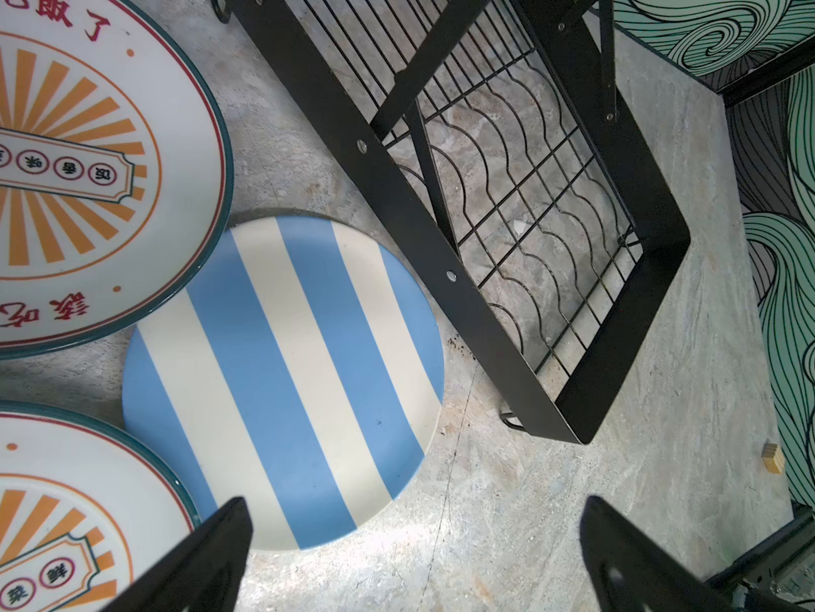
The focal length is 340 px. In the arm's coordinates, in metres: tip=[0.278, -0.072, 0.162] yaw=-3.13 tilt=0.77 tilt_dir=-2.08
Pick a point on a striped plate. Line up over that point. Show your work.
Striped plate: pixel (284, 368)
Where the gripper would land: (311, 436)
Error right in the picture ≈ -0.020 m
Error up in the picture ≈ 0.042 m
Picture right, in the arm's axes = (cos(yaw), sin(yaw)) = (cos(-3.13), sin(-3.13)) = (-1.000, -0.012)
Picture up, in the arm's axes = (-sin(yaw), cos(yaw)) = (0.012, -1.000)
Move = error right × picture right + error up × picture up = -0.020 × (-1.000, -0.012) + 0.042 × (0.012, -1.000) = (0.021, -0.042) m
Target = tip + move = (0.278, -0.072) + (0.021, -0.042) = (0.299, -0.114) m
Distance to move = √(0.021² + (-0.042)²) = 0.047 m
Lined up to begin with (within 0.02 m)? 0.047 ≥ 0.02, so no
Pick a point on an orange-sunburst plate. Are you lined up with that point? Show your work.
Orange-sunburst plate: pixel (84, 154)
Where the gripper would land: (311, 436)
Error right in the picture ≈ -0.132 m
Error up in the picture ≈ 0.151 m
Picture right, in the arm's axes = (cos(yaw), sin(yaw)) = (cos(-3.13), sin(-3.13)) = (-1.000, -0.012)
Picture up, in the arm's axes = (-sin(yaw), cos(yaw)) = (0.012, -1.000)
Move = error right × picture right + error up × picture up = -0.132 × (-1.000, -0.012) + 0.151 × (0.012, -1.000) = (0.134, -0.149) m
Target = tip + move = (0.278, -0.072) + (0.134, -0.149) = (0.412, -0.221) m
Distance to move = √(0.134² + (-0.149)²) = 0.200 m
Lined up (within 0.02 m)? 0.200 ≥ 0.02, so no
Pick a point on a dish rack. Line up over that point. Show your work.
Dish rack: pixel (461, 103)
Where the gripper would land: (311, 436)
Error right in the picture ≈ 0.113 m
Error up in the picture ≈ 0.263 m
Picture right, in the arm's axes = (cos(yaw), sin(yaw)) = (cos(-3.13), sin(-3.13)) = (-1.000, -0.012)
Picture up, in the arm's axes = (-sin(yaw), cos(yaw)) = (0.012, -1.000)
Move = error right × picture right + error up × picture up = 0.113 × (-1.000, -0.012) + 0.263 × (0.012, -1.000) = (-0.110, -0.264) m
Target = tip + move = (0.278, -0.072) + (-0.110, -0.264) = (0.168, -0.336) m
Distance to move = √((-0.110)² + (-0.264)²) = 0.286 m
Lined up to begin with (within 0.02 m)? 0.286 ≥ 0.02, so no
